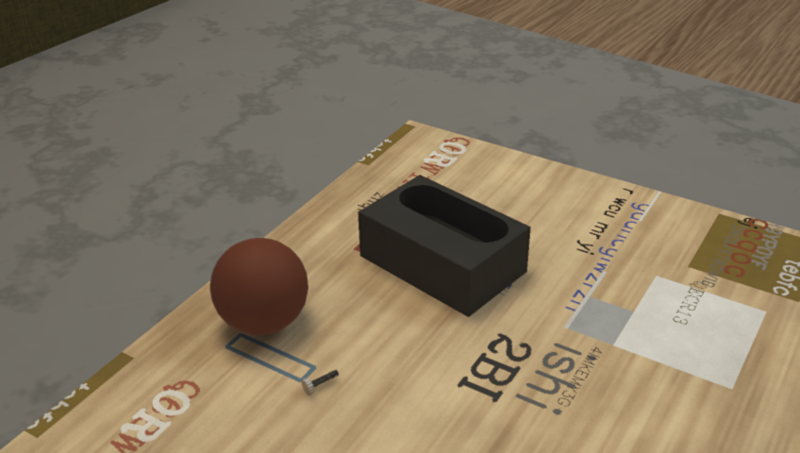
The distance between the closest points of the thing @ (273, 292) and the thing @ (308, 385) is 3.7 cm.
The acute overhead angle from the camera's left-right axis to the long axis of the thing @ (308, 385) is 35 deg.
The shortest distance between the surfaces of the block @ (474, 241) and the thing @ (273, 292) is 5.7 cm.
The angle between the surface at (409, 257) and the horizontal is 90 deg.
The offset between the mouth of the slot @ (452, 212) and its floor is 2.4 cm.
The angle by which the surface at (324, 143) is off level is 0 deg.
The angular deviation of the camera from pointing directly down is 55 deg.
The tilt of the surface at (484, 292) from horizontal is 90 deg.
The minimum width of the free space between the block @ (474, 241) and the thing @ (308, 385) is 8.8 cm.
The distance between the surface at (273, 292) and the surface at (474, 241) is 12.7 cm.
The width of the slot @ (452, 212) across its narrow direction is 3.0 cm.
